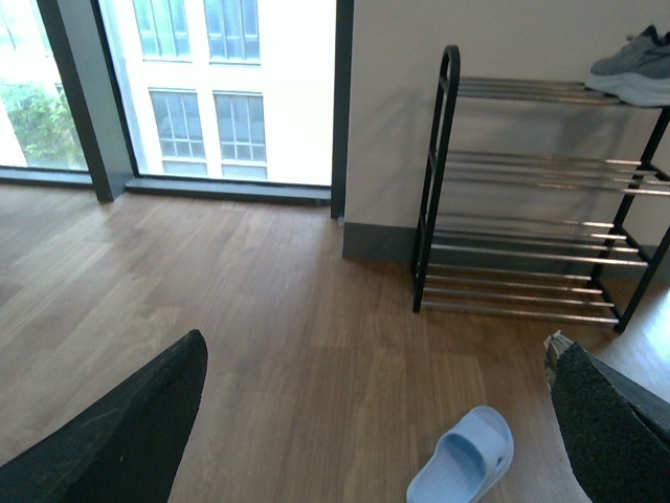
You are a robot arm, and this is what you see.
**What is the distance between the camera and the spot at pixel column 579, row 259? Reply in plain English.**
Seen from the camera, the spot at pixel column 579, row 259 lies at a depth of 1029 mm.

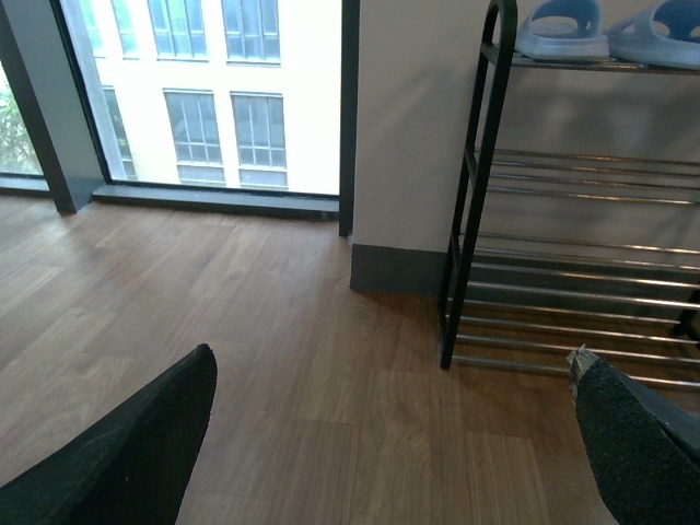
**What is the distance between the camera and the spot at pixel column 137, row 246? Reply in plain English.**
Seen from the camera, the spot at pixel column 137, row 246 lies at a depth of 1159 mm.

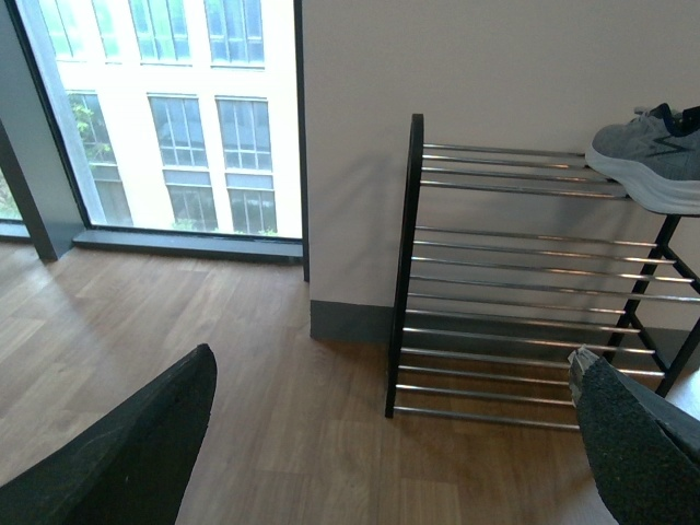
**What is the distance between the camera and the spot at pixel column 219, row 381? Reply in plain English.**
Seen from the camera, the spot at pixel column 219, row 381 lies at a depth of 905 mm.

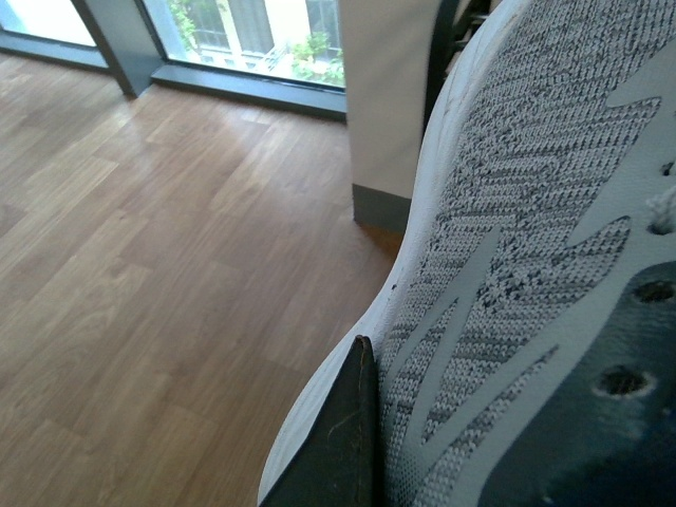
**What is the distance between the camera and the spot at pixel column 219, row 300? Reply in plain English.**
Seen from the camera, the spot at pixel column 219, row 300 lies at a depth of 795 mm.

